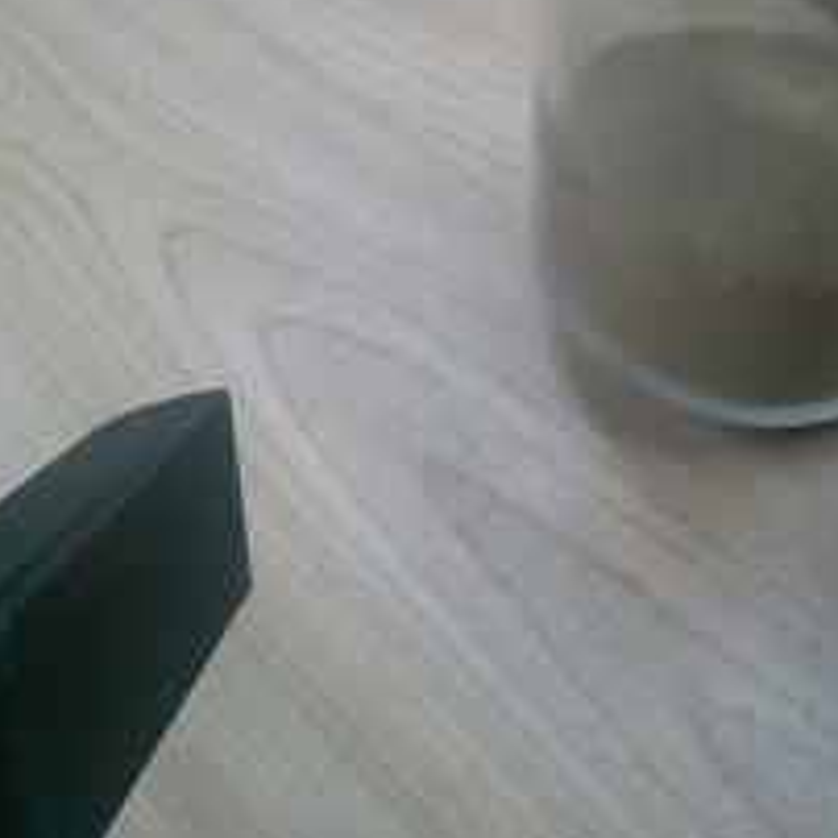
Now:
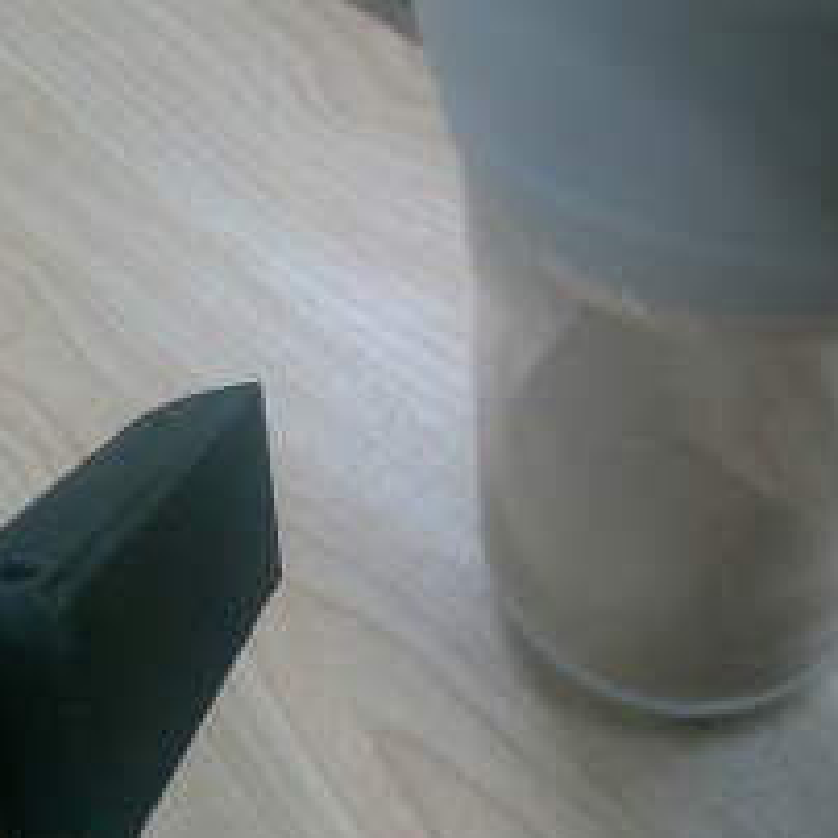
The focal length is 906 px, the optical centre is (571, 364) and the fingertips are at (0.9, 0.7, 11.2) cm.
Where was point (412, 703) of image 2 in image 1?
[459, 439]
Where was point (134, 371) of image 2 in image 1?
[141, 127]
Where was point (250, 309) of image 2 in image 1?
[266, 65]
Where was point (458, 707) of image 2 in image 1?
[511, 441]
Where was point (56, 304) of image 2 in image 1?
[53, 66]
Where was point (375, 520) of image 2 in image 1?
[411, 262]
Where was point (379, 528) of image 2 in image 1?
[417, 270]
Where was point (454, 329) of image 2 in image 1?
[491, 79]
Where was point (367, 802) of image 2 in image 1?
[414, 537]
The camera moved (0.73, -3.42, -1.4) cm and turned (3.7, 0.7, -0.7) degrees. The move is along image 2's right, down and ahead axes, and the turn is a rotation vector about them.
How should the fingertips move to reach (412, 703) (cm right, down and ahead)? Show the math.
In image 1: (459, 439)
Lens distortion: small
Without the rotation = (459, 439) rotated by (-3.7, -0.7, 0.7) degrees = (446, 497)
Shift in y = 497 - 703 = -206 px
Pixels from centre = 497 - 364 = 133 px
Depth = (focal length · move down - pixels from centre · move ahead) / shift = (906 · (-3.42) - 133 · (-1.4)) / (-206) = (-3098.52 - (-186.2)) / (-206) = -2912.32 / (-206) = 14.1 cm
Right of the camera = (x - centre x) · depth / focal length = (412 - 571) · 14.1 / 906 = -2.5 cm
Down from the camera = (y - centre y) · depth / focal length = (703 - 364) · 14.1 / 906 = 5.3 cm
Offset = (right, down, depth) - fingertips = (-2.5, 5.3, 14.1) - (0.9, 0.7, 11.2) = (-3.4, 4.6, 2.9) cm
Between the fingers? no
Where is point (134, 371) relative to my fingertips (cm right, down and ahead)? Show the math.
In image 1: (141, 127)
Lens distortion: small
Without the rotation = (141, 127) rotated by (-3.7, -0.7, 0.7) degrees = (136, 182)
Shift in y = 182 - 371 = -189 px
Pixels from centre = 182 - 364 = -182 px
Depth = (focal length · move down - pixels from centre · move ahead) / shift = (906 · (-3.42) - (-182) · (-1.4)) / (-189) = (-3098.52 - 254.8) / (-189) = -3353.32 / (-189) = 17.7 cm
Right of the camera = (x - centre x) · depth / focal length = (134 - 571) · 17.7 / 906 = -8.5 cm
Down from the camera = (y - centre y) · depth / focal length = (371 - 364) · 17.7 / 906 = 0.1 cm
Offset = (right, down, depth) - fingertips = (-8.5, 0.1, 17.7) - (0.9, 0.7, 11.2) = (-9.4, -0.6, 6.5) cm
Between the fingers? no
